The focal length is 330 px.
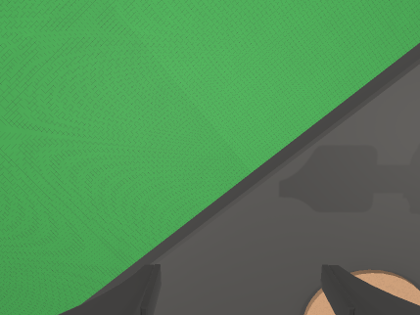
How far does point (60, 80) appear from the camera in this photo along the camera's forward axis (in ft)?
3.358

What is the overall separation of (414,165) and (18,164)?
117.7cm

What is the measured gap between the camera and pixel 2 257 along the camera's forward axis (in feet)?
3.874

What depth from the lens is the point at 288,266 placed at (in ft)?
0.729

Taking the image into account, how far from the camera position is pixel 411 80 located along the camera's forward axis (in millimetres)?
191

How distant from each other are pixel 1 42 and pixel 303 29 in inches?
36.01

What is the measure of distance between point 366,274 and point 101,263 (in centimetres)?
112.2

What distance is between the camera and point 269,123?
103.8cm

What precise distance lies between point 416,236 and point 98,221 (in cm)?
107.5

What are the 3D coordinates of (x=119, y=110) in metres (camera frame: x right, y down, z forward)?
(-0.287, -0.150, 1.040)

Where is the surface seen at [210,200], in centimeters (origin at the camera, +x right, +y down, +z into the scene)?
(0.3, 14.5, 110.5)

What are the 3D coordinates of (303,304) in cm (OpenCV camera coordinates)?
(6.6, 10.4, 22.9)

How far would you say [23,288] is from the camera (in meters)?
1.210

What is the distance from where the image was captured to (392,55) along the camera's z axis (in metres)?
0.979

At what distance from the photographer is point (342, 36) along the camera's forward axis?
970 mm

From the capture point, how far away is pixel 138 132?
105.6 centimetres
